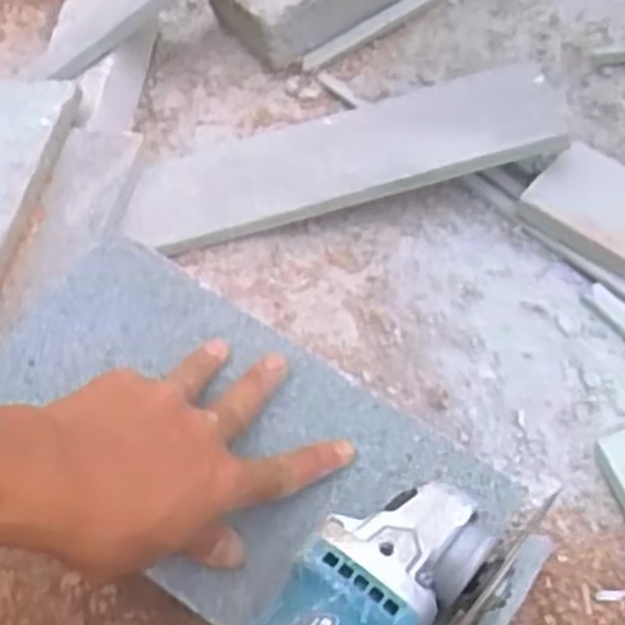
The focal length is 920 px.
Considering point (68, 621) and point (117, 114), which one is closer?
point (68, 621)

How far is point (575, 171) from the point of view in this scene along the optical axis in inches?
25.41

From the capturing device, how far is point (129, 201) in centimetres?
65.7

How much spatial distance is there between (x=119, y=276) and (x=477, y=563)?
26.5 centimetres

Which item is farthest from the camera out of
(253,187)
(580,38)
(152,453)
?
(580,38)

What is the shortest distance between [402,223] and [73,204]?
0.23 metres

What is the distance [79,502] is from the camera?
14.37 inches

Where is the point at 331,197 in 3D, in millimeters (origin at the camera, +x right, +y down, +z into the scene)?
(13, -78, 634)

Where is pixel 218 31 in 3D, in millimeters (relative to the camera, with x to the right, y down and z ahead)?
(-78, -233, 786)

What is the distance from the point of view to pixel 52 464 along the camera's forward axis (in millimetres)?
362

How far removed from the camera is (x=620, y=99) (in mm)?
711

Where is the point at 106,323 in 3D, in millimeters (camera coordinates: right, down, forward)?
(-117, 6, 528)

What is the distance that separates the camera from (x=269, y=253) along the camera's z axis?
644mm

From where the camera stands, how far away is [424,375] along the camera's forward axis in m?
0.59

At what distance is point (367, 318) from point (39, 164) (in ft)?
0.87

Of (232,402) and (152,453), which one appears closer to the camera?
(152,453)

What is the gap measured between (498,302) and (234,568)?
0.889ft

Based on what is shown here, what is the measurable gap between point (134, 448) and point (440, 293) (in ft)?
0.94

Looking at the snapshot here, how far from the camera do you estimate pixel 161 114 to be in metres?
0.75

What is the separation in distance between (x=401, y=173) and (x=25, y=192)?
264 mm

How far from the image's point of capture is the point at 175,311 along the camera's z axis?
20.90 inches

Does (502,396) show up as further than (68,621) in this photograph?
Yes

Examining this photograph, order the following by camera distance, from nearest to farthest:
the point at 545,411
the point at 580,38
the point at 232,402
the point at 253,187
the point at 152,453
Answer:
the point at 152,453, the point at 232,402, the point at 545,411, the point at 253,187, the point at 580,38
